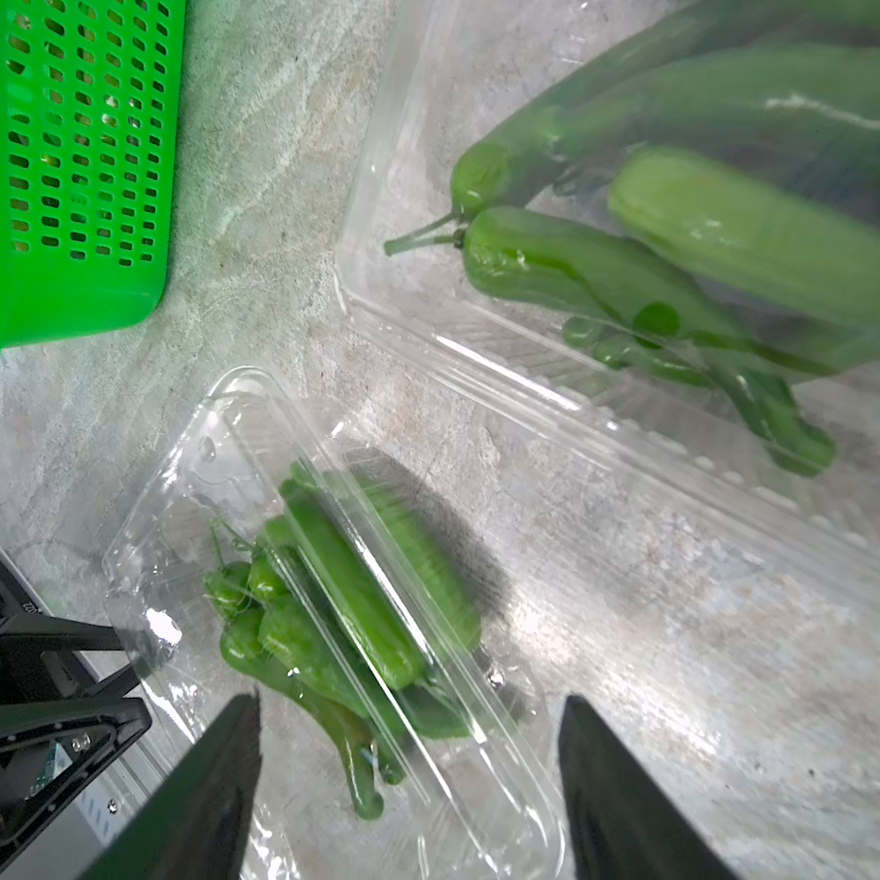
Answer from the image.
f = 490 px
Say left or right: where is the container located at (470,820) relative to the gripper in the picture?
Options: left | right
right
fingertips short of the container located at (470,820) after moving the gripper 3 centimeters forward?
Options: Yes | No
Yes
